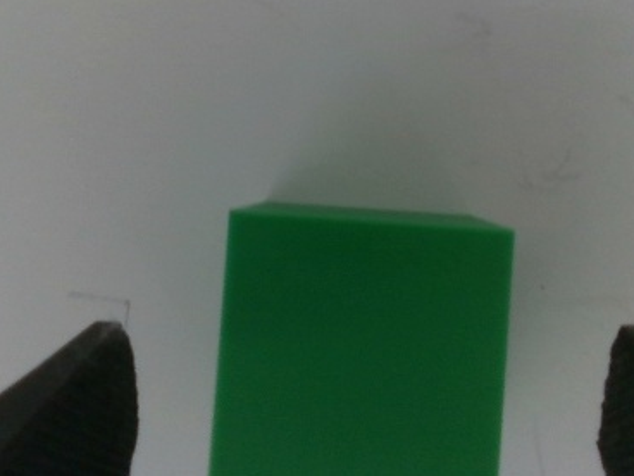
Input: How far off is the green cube @ (364, 342) from whoever took this picture?
Output: It's about 132 millimeters away.
